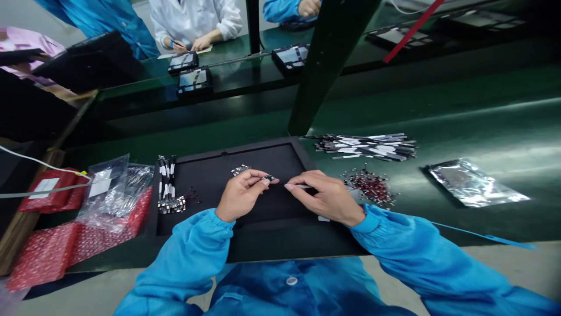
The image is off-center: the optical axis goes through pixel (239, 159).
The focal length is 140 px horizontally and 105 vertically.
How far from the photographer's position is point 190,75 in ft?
2.186

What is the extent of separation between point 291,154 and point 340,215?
208mm

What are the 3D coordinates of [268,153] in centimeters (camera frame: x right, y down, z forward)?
(8.1, -2.2, 38.4)

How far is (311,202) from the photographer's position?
0.222 m

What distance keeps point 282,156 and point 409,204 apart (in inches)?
11.26

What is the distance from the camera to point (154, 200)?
0.352 metres

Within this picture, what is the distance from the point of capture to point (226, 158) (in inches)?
15.63

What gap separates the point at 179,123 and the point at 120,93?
1.337ft

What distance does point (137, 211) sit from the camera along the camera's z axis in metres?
0.351

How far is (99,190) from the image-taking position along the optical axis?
1.332 feet

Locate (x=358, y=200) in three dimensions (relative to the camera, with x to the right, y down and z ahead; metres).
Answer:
(0.264, 0.121, 0.303)

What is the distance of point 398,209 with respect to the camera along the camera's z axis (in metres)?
0.281

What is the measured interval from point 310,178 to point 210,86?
2.125 ft

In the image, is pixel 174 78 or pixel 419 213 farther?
pixel 174 78

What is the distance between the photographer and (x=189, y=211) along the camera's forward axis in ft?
1.093

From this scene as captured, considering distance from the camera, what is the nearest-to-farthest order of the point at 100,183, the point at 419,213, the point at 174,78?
1. the point at 419,213
2. the point at 100,183
3. the point at 174,78

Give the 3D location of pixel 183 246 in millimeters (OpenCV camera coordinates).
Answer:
(-93, 194, 229)

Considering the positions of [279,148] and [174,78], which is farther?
[174,78]

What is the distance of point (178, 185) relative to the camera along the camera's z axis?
1.246 ft

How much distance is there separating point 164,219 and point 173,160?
0.203 meters

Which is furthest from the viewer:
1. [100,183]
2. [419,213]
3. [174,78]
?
[174,78]

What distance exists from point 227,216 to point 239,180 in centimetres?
8.2
